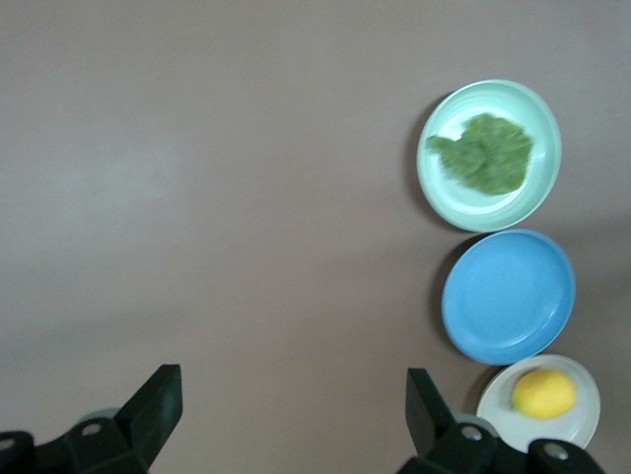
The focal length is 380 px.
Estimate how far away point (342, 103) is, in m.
0.51
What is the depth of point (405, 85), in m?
0.51
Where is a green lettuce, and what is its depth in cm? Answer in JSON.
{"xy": [489, 157], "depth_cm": 52.1}
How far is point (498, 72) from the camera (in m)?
0.52
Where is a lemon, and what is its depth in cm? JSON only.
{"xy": [544, 394], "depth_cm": 54.4}
